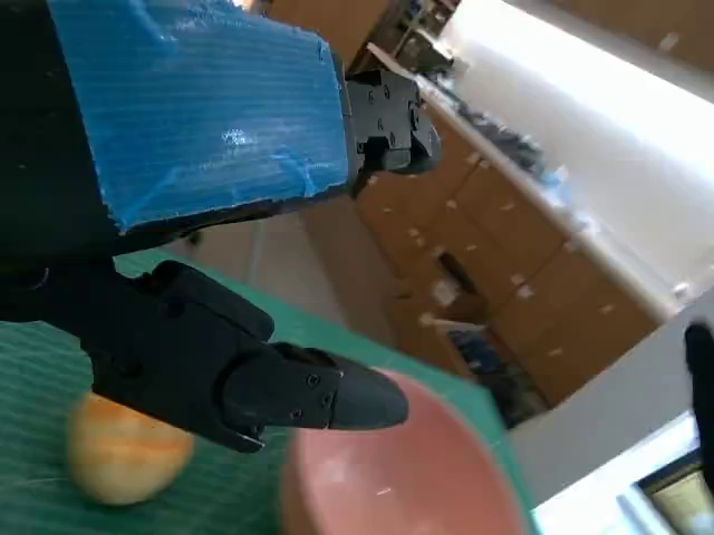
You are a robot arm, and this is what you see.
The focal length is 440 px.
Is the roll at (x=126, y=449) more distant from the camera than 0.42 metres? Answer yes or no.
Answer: no
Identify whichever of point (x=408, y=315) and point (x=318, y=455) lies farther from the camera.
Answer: point (x=408, y=315)
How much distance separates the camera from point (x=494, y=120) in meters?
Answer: 2.49
